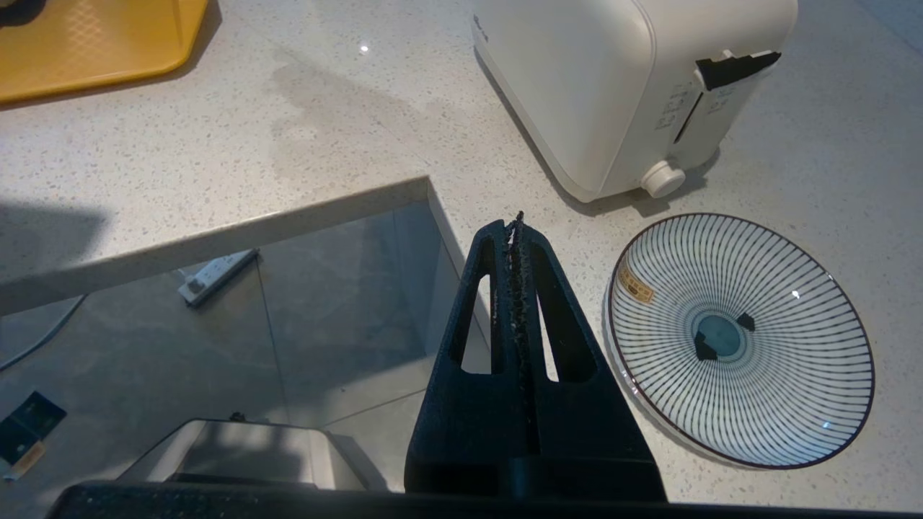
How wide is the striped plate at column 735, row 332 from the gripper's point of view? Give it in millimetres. about 193 millimetres
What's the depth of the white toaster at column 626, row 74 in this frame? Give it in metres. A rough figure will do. about 0.27 metres
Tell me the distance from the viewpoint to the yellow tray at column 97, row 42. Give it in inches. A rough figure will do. about 17 inches
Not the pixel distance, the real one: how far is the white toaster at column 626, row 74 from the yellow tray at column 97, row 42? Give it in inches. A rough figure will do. about 19 inches
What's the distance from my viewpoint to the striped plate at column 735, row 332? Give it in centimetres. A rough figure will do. about 37 centimetres
